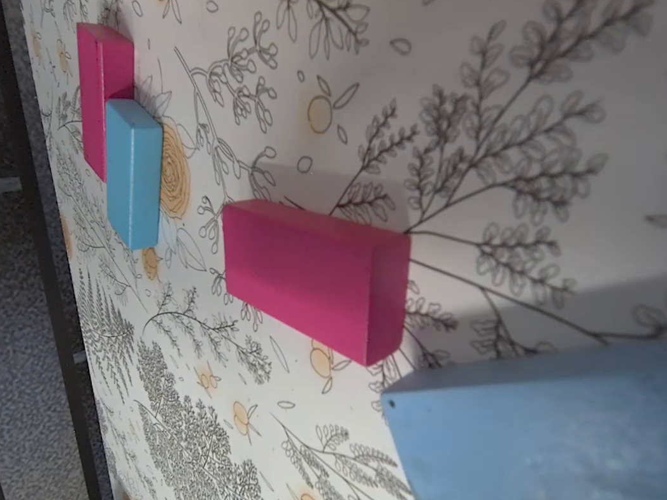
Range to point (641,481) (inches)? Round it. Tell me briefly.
Point (641,481) lies at roughly 3 inches from the camera.
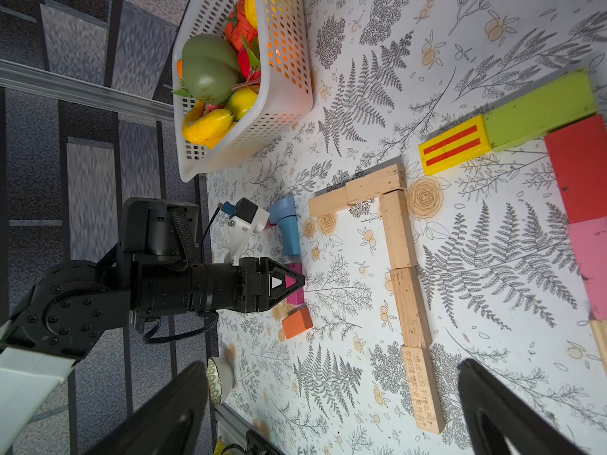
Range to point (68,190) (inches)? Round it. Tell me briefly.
Point (68,190) lies at roughly 25 inches from the camera.
